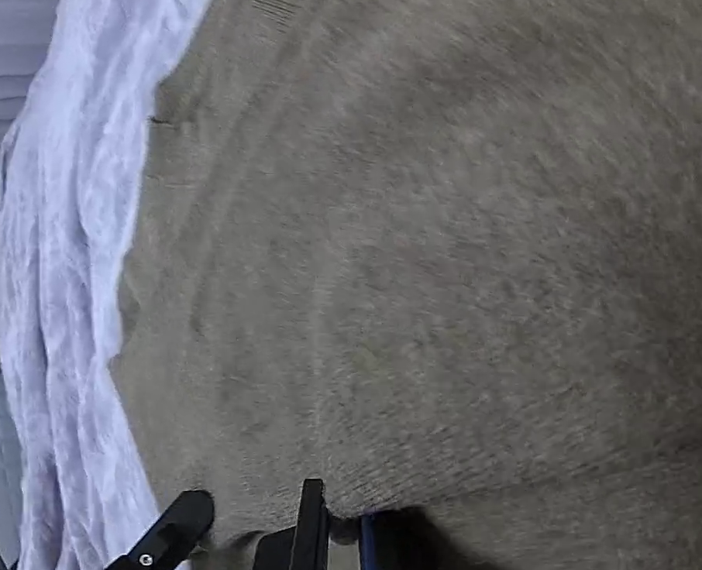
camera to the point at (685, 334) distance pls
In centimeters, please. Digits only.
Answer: 4.3
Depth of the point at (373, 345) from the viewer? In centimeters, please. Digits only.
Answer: 8.3
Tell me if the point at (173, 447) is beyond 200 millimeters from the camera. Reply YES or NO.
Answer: NO.
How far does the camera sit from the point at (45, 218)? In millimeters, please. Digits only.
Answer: 629
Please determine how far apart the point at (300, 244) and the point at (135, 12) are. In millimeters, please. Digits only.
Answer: 262
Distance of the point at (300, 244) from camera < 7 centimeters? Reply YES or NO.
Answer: NO.
